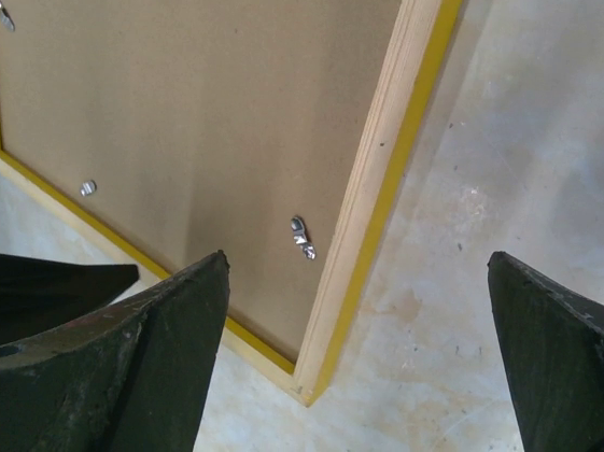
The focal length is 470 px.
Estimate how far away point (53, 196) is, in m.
0.344
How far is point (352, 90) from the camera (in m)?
0.203
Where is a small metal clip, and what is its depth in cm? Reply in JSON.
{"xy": [299, 231], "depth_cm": 24.0}
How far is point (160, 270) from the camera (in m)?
0.310
